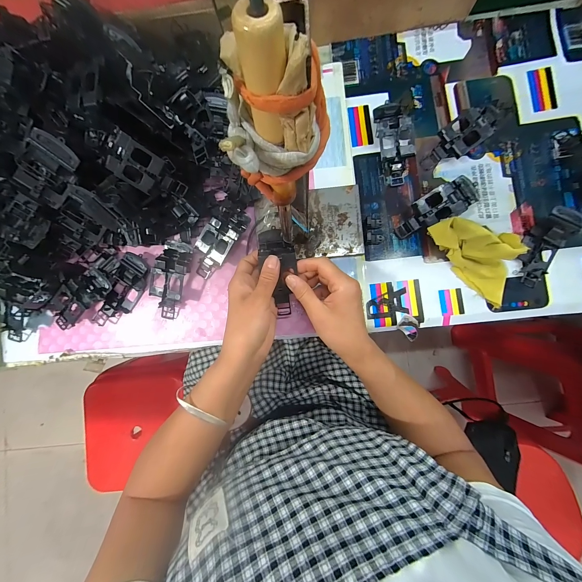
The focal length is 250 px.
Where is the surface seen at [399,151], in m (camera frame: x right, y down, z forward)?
(0.146, -0.188, 0.338)

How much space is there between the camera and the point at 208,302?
1.211 ft

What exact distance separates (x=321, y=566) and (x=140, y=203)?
0.393m

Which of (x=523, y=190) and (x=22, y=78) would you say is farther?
(x=523, y=190)

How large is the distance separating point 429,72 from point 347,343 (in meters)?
0.414

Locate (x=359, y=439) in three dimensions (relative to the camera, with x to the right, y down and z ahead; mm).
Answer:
(77, 167, 283)

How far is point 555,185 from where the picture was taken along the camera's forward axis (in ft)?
1.134

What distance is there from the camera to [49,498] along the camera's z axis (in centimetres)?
115.9

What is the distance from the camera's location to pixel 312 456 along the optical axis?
0.864 feet

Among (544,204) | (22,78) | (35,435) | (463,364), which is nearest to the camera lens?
(22,78)

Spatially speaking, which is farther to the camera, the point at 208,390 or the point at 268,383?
the point at 268,383

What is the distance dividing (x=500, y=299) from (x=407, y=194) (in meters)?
0.190

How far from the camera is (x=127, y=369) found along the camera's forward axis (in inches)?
27.86

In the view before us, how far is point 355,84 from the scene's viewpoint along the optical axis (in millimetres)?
372

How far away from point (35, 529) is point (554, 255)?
2.076 metres

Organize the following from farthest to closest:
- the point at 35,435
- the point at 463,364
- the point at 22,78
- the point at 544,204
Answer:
1. the point at 35,435
2. the point at 463,364
3. the point at 544,204
4. the point at 22,78

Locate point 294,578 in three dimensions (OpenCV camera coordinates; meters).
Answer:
(0.002, 0.197, 0.172)

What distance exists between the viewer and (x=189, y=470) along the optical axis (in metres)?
0.289

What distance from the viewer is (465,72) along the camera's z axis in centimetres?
36.5

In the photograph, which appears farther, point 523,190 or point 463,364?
point 463,364

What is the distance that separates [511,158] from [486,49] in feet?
0.542

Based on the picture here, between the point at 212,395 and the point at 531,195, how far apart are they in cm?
49.2

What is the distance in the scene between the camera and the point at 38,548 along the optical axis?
1139 mm
